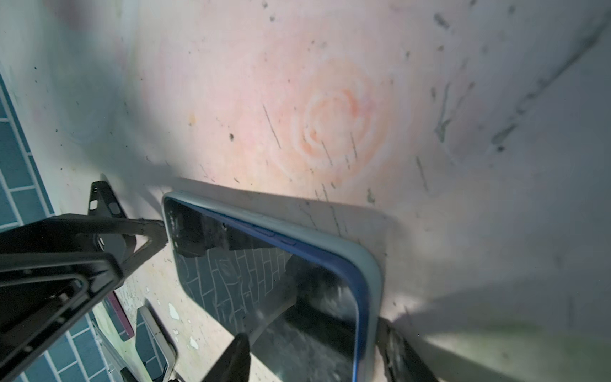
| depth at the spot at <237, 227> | 11.0 cm |
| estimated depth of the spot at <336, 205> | 9.3 cm |
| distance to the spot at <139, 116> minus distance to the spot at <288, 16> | 8.6 cm |
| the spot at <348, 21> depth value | 7.6 cm |
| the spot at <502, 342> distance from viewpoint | 6.8 cm |
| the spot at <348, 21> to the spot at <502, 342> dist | 10.3 cm |
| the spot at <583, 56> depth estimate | 4.9 cm |
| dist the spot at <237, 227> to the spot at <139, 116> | 12.3 cm |
